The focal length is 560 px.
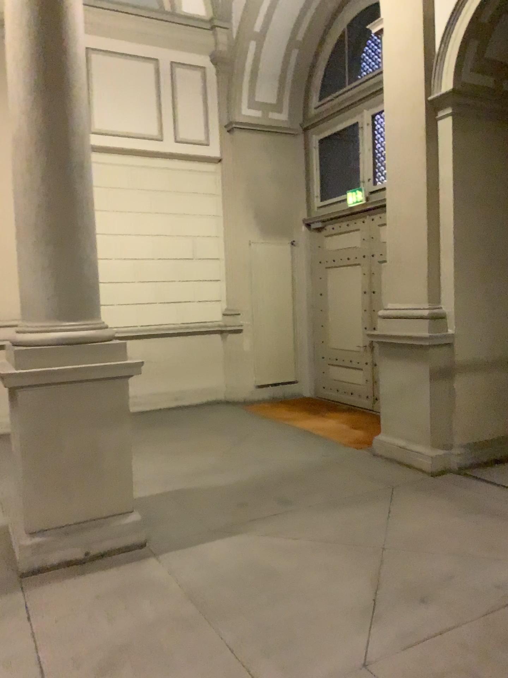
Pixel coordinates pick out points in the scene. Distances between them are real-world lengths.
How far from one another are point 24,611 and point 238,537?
1.44 m

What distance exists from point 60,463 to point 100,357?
74 cm

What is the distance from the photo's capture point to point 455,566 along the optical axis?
3484 mm

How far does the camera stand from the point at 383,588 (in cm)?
326

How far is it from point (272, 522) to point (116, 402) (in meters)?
1.48

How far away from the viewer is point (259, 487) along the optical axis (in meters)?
4.96

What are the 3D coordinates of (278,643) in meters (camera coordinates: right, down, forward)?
(0.12, 1.55, 2.80)

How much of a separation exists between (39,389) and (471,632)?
283 centimetres

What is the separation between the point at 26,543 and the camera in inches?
143

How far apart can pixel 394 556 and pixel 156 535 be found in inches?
65.5

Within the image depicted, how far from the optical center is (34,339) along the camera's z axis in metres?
3.65

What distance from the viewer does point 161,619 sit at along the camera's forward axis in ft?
9.95

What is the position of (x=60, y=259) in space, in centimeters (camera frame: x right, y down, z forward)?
(-128, -48, 378)

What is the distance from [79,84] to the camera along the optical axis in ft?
12.8

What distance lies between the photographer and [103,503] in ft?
12.7

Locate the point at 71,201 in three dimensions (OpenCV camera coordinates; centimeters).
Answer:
(-122, -88, 380)

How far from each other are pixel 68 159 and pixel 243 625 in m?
3.06

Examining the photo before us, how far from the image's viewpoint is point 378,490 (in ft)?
15.9
